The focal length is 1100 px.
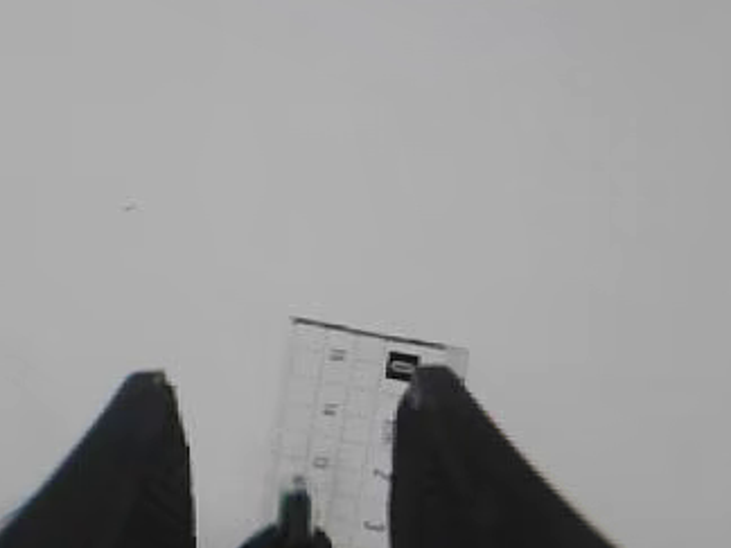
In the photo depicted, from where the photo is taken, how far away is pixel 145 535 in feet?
0.306

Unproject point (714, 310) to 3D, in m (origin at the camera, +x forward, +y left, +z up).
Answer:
(0.436, -0.132, -0.013)

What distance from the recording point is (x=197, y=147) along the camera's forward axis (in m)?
0.490

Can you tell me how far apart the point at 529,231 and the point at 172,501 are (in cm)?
37.1

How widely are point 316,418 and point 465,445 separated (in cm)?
8.9

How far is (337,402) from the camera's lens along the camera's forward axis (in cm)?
18.6

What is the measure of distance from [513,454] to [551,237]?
0.369 m

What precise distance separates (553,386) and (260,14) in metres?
0.296

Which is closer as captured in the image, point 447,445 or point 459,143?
point 447,445

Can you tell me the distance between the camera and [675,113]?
1.796ft

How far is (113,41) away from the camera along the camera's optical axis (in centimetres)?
56.0

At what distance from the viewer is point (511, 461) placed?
0.098 meters

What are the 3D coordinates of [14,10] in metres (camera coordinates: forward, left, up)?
(0.577, 0.189, 0.142)

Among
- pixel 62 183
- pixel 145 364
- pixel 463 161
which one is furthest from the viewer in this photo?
pixel 463 161

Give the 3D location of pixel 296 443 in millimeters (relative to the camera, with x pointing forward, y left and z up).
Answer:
(188, 12, -28)

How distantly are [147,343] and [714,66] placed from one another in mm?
353

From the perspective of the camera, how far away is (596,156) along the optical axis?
513 mm

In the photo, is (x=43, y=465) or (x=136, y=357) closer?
(x=43, y=465)

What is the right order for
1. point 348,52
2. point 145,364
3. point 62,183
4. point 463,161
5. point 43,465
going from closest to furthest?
point 43,465
point 145,364
point 62,183
point 463,161
point 348,52

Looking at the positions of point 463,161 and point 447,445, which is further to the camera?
point 463,161

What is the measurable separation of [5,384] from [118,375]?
3.7 centimetres

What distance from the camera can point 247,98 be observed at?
0.528m

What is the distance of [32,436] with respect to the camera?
35.7 centimetres
